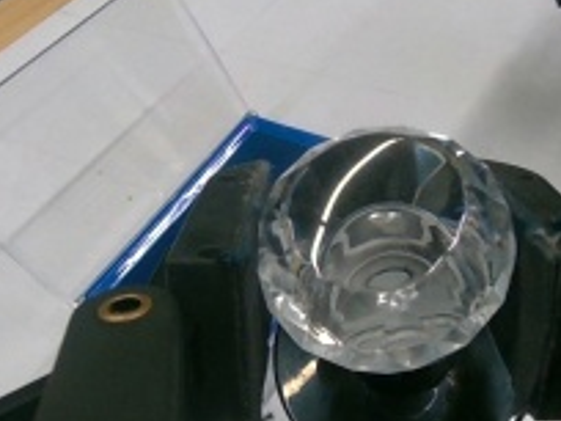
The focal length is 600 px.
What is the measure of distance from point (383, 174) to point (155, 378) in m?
0.054

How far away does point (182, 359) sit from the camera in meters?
0.071

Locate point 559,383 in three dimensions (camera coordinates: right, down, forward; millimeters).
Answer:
(41, 26, 83)

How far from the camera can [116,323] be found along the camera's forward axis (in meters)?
0.076

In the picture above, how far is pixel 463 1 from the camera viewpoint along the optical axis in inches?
15.68

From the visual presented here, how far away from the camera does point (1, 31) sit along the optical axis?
0.492m

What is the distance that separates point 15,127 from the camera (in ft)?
0.832

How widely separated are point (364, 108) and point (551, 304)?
27.1 cm

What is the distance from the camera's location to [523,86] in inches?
13.05

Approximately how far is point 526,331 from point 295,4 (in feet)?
1.240

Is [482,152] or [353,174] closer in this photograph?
[353,174]

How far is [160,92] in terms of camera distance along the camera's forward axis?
0.300 metres

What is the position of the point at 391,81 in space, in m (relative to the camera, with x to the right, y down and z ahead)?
(0.067, -0.076, 0.353)

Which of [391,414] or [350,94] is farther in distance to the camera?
[350,94]

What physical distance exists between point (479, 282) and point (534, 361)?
1.4 centimetres

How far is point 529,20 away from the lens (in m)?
0.373

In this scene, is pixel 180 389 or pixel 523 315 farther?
pixel 523 315

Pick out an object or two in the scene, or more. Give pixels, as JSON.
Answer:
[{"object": "stamp", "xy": [386, 273]}]
